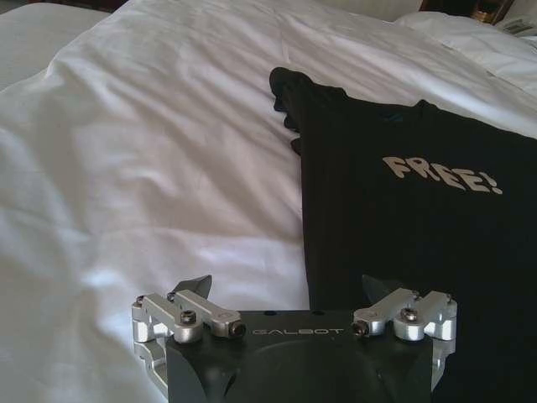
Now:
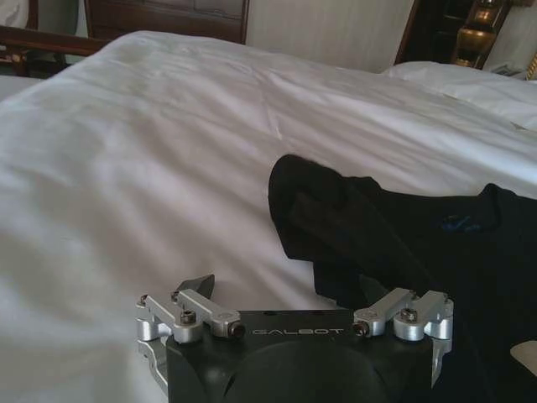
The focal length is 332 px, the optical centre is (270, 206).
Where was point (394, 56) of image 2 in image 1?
[419, 5]
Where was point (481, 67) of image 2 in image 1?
[499, 21]
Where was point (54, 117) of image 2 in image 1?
[144, 37]
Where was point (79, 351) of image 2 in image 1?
[195, 127]
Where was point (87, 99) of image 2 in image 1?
[158, 27]
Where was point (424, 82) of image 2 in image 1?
[427, 32]
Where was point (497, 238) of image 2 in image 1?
[411, 126]
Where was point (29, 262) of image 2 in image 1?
[164, 100]
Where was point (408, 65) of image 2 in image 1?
[418, 14]
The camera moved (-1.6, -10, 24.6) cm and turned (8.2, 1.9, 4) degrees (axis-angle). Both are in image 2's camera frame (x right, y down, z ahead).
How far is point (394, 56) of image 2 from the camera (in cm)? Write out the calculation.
Match in image 1: (419, 5)
Lens distortion: small
Without the rotation = (419, 5) rotated by (-8.2, -1.9, -4) degrees = (384, 59)
Parallax in x = 384 − 394 = -10 px
Pixels from centre = 384 − 270 = 114 px
Depth = (focal length × move right − pixels from centre × move ahead) / parallax = (332 × (-1.6) − 114 × 24.6) / (-10) = (-531.2 − 2804.4) / (-10) = -3335.6 / (-10) = 333.6 cm
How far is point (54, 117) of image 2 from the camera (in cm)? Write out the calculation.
Match in image 1: (144, 37)
Lens distortion: small
Without the rotation = (144, 37) rotated by (-8.2, -1.9, -4) degrees = (129, 100)
Parallax in x = 129 − 54 = 75 px
Pixels from centre = 129 − 270 = -141 px
Depth = (focal length × move right − pixels from centre × move ahead) / parallax = (332 × (-1.6) − (-141) × 24.6) / 75 = (-531.2 − (-3468.6)) / 75 = 2937.4 / 75 = 39.2 cm
